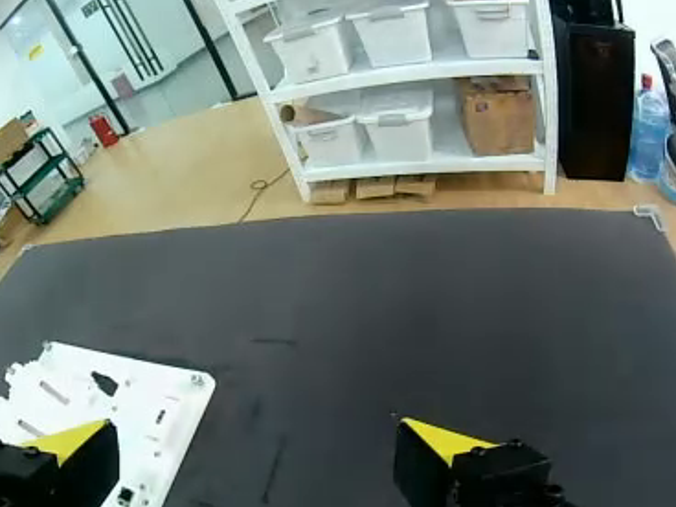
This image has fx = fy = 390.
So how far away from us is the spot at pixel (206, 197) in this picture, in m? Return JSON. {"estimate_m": 2.01}
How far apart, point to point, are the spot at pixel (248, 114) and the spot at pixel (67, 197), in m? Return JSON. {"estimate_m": 1.71}
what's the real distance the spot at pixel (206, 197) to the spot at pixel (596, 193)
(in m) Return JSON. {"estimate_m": 1.89}
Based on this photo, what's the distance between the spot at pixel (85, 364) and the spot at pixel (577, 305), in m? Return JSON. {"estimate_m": 0.53}
